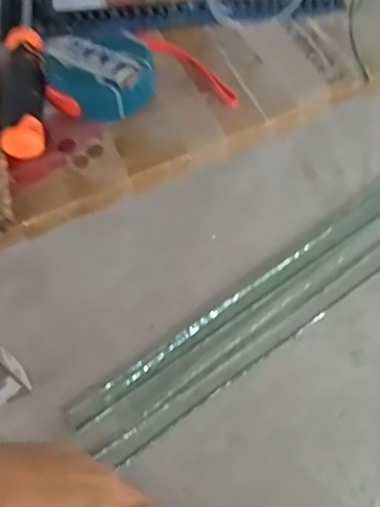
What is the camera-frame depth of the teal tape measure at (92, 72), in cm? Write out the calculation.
Edges: (44, 76), (155, 76)
Physical size parallel to the image plane ≈ 8.3 cm
Apparent size = 155 − 44 = 111 px
Focal length ≈ 600 px
Depth = focal length × physical size / apparent size = 600 × 8.3 / 111 = 44.9 cm
